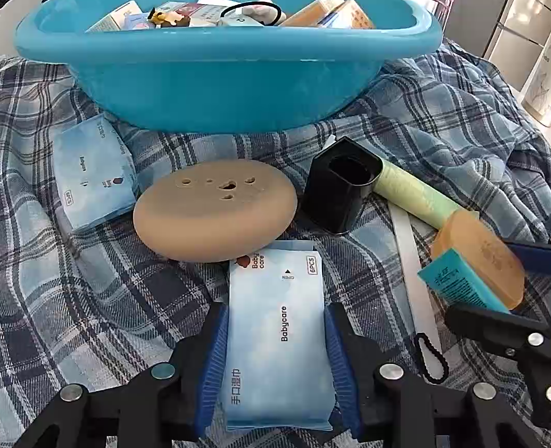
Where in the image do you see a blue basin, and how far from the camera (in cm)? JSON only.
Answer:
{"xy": [225, 51], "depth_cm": 10.8}

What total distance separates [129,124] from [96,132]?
0.083 feet

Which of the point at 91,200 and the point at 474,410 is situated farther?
the point at 91,200

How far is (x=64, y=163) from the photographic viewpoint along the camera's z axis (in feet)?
0.526

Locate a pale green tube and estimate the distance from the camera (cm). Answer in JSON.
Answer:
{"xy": [419, 195], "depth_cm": 18.0}

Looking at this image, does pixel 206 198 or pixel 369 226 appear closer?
pixel 206 198

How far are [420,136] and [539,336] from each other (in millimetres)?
181

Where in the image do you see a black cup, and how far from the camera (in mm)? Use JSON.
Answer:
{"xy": [341, 185], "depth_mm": 148}

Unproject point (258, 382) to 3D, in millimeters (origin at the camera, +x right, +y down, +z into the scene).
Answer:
(-6, 59, 108)

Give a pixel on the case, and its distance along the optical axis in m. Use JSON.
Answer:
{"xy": [481, 257], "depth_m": 0.136}

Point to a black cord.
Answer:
[421, 358]

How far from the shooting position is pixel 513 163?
0.241 meters

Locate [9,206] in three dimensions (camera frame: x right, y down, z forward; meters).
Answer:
(-0.170, -0.012, 0.150)

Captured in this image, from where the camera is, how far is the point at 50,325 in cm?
11.1

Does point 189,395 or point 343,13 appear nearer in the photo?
point 189,395

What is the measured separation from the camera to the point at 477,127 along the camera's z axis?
238mm

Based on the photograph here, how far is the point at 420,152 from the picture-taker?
23.1 centimetres

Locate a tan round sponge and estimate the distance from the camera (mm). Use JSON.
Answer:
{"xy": [215, 208], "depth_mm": 143}

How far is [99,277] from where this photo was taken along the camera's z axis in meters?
0.143

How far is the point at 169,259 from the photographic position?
0.150m

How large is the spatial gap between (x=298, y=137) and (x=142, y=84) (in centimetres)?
10.9

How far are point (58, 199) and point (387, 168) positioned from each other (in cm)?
21.0

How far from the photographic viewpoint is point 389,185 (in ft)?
0.602
